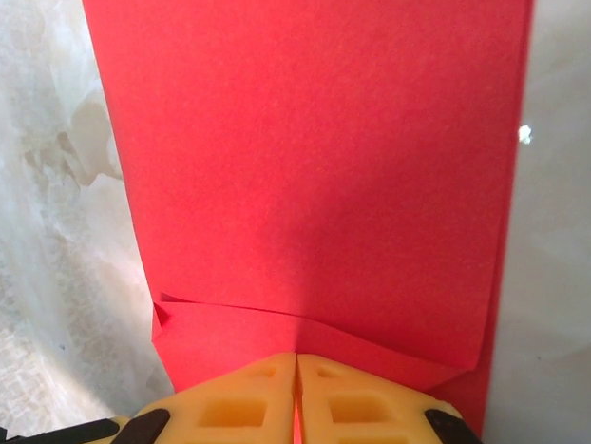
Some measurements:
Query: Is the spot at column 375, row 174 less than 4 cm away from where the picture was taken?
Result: no
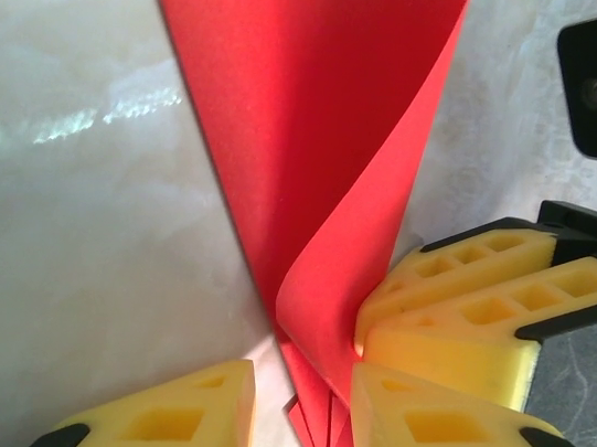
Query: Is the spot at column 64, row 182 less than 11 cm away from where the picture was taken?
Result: yes
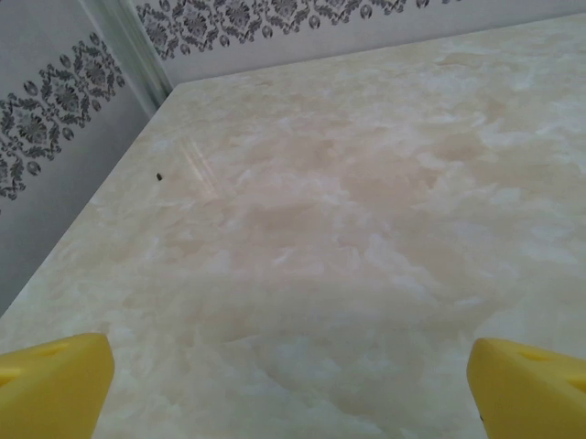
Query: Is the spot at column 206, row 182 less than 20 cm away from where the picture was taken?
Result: no
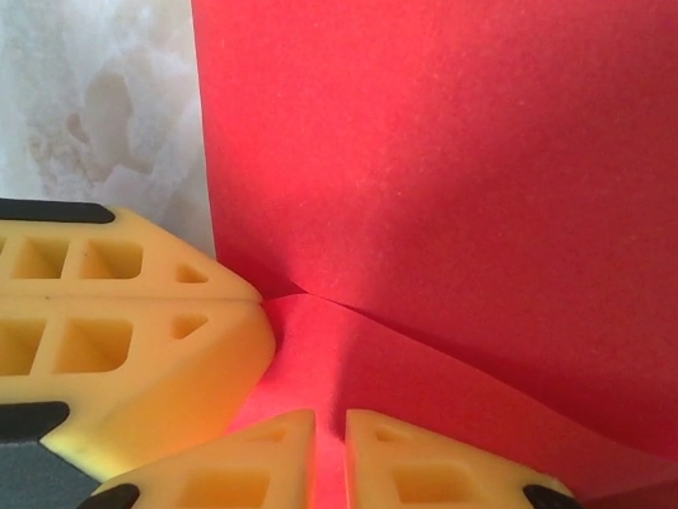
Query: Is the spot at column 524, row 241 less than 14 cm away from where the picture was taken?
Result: yes
